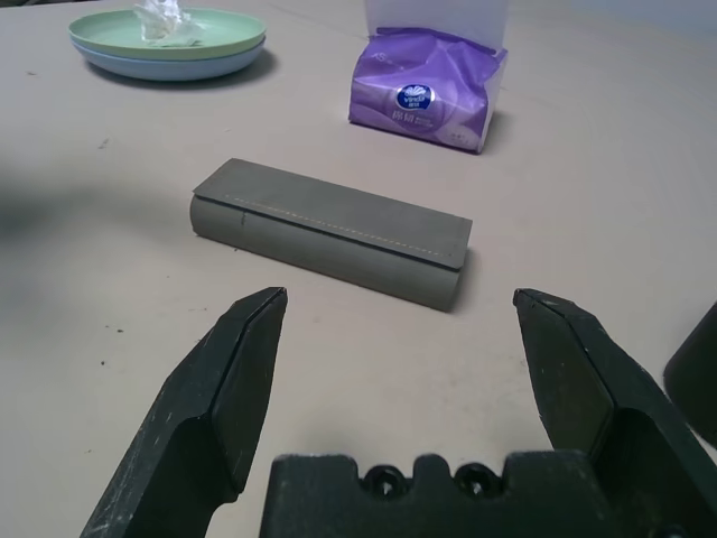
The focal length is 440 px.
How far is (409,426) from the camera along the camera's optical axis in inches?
6.98

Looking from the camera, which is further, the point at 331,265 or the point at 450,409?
the point at 331,265

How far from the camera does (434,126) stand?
1.176 feet

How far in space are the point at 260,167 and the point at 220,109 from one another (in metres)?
0.15

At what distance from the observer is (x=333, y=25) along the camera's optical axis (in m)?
0.64

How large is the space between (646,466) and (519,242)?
0.726 ft

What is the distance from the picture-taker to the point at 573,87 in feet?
1.75

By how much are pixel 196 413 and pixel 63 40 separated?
22.38 inches

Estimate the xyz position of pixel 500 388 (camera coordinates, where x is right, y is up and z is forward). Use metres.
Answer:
(0.065, -0.054, 0.196)

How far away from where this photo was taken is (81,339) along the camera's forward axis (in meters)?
0.19

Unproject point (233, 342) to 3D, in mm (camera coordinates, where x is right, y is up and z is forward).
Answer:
(-25, -16, 92)

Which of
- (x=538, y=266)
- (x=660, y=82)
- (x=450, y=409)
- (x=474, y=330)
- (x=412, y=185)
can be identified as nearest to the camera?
(x=450, y=409)

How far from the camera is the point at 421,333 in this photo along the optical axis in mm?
216

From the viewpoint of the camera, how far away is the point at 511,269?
0.854 ft

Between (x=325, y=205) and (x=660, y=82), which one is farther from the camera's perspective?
(x=660, y=82)

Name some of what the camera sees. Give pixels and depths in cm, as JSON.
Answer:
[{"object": "case", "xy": [329, 230], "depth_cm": 22.8}, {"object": "tissue pack", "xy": [427, 99], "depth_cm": 34.9}]

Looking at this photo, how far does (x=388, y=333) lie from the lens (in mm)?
213

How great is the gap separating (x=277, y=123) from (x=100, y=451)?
289 millimetres
